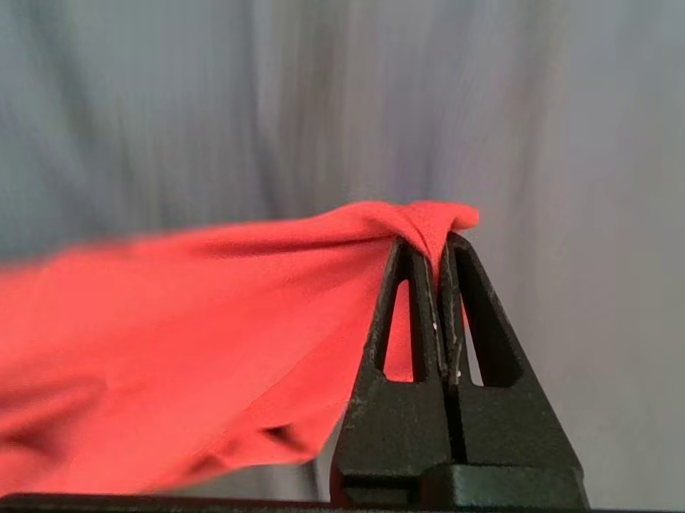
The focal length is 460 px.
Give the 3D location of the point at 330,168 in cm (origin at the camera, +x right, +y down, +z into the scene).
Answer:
(-0.4, -3.7, 19.5)

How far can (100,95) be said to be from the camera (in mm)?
235

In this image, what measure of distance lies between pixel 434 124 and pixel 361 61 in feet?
0.13

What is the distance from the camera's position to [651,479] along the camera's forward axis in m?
0.20

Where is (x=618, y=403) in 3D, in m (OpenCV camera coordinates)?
(0.125, 0.067, 0.195)

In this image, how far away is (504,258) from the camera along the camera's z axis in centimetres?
19.2

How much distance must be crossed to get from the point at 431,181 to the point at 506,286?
0.06m

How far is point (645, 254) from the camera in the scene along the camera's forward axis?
0.19 m

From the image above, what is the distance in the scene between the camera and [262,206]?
8.15 inches

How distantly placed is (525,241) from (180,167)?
6.33 inches

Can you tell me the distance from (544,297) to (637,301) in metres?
0.04

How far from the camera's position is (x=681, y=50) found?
0.19 m

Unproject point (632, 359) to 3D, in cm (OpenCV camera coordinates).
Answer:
(13.1, 4.7, 19.3)

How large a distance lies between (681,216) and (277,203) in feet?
0.58

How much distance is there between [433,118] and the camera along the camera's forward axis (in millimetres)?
189

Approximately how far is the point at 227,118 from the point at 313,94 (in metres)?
0.04

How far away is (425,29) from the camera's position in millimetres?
187

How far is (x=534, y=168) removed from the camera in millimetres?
192
